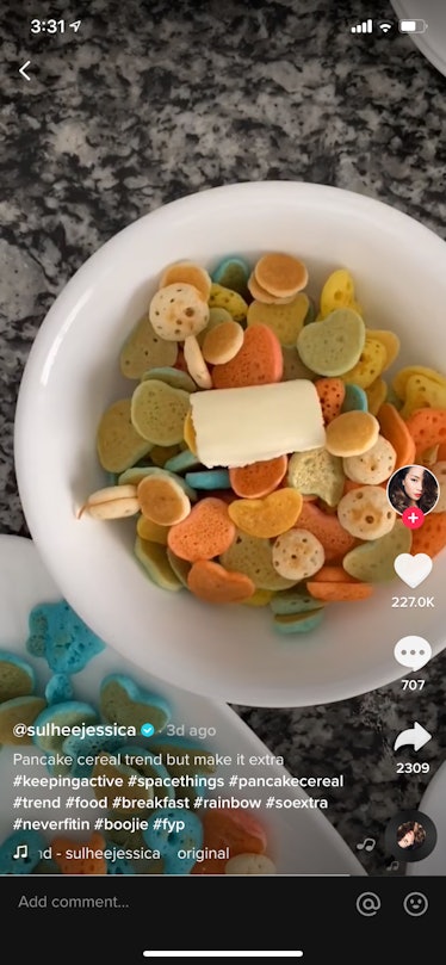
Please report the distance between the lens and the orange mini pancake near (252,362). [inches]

I'd estimate 18.2 inches.

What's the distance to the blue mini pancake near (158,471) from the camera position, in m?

The camera is 0.466 metres from the blue mini pancake near (158,471).

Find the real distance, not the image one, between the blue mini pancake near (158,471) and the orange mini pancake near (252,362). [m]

About 0.049 metres, straight-line.

